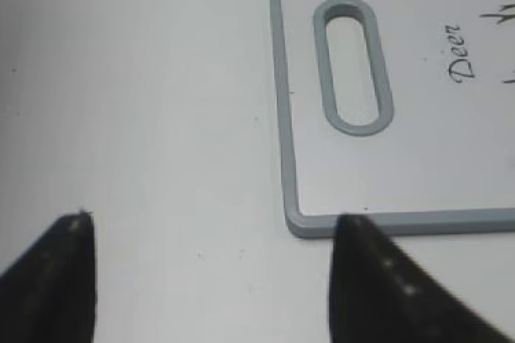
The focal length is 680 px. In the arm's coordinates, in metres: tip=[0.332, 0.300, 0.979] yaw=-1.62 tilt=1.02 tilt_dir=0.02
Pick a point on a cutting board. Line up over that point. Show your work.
Cutting board: pixel (473, 68)
Spot straight below the gripper: below the picture
Offset right in the picture ≈ 0.138 m
Offset up in the picture ≈ 0.205 m
Picture right, in the arm's axes = (cos(yaw), sin(yaw)) = (cos(-1.62), sin(-1.62)) = (-0.049, -0.999)
Picture up, in the arm's axes = (-sin(yaw), cos(yaw)) = (0.999, -0.049)
Move = offset right × picture right + offset up × picture up = 0.138 × (-0.049, -0.999) + 0.205 × (0.999, -0.049) = (0.198, -0.148) m
Goal = tip + move = (0.332, 0.300) + (0.198, -0.148) = (0.530, 0.152) m
Distance to move = √(0.198² + (-0.148)²) = 0.247 m
Lined up before the move (within 0.02 m)? 0.247 ≥ 0.02, so no
